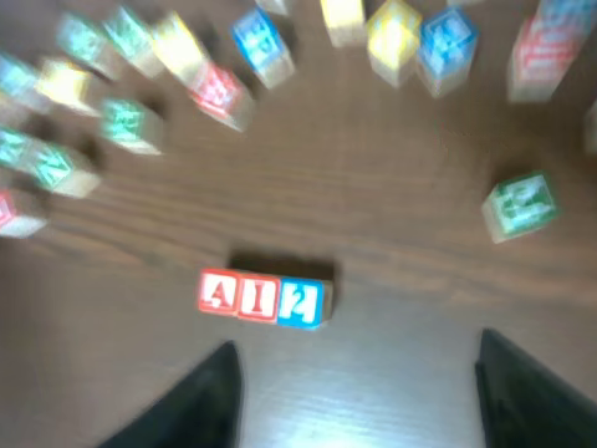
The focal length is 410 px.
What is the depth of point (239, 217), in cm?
32.6
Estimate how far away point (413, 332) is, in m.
0.286
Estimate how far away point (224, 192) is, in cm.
33.2
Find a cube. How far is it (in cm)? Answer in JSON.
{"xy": [449, 35], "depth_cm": 27.6}
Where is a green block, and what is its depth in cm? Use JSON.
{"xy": [123, 112], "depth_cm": 32.5}
